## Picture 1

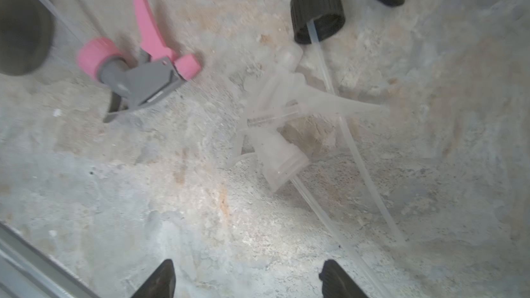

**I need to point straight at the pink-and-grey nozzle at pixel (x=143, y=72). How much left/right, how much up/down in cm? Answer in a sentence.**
In its own frame, the gripper should go toward the pink-and-grey nozzle at pixel (x=143, y=72) by 8.3 centimetres left and 6.2 centimetres up.

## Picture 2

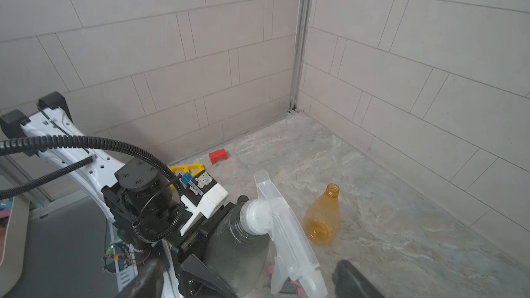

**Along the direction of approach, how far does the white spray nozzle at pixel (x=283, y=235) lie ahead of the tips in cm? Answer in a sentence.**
Looking down the gripper's axis, the fingertips are behind the white spray nozzle at pixel (x=283, y=235) by 6.8 centimetres.

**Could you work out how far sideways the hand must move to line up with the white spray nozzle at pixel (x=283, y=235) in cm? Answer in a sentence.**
Taken left-right from the claw, the white spray nozzle at pixel (x=283, y=235) is located 2.8 centimetres right.

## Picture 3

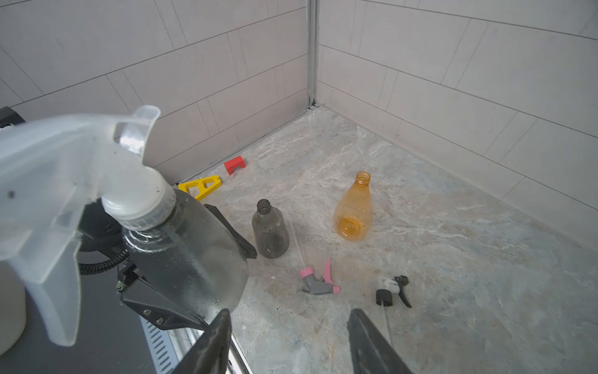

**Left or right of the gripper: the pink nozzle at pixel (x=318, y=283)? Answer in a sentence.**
With the gripper as reference, the pink nozzle at pixel (x=318, y=283) sits to the right.

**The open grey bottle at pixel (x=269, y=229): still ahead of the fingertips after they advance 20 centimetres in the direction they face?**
Yes.

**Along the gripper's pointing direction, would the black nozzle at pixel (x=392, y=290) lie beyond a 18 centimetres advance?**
Yes.

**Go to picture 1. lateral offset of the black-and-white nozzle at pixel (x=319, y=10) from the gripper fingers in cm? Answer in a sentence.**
Lining my fingers up with the black-and-white nozzle at pixel (x=319, y=10) takes a sideways move of 4.1 centimetres right.

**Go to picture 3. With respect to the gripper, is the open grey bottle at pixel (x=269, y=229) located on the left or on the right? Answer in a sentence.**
The lateral correction needed for the open grey bottle at pixel (x=269, y=229) is to the left.

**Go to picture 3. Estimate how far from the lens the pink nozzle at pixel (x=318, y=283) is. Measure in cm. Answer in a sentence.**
The pink nozzle at pixel (x=318, y=283) is at a depth of 45.8 centimetres.

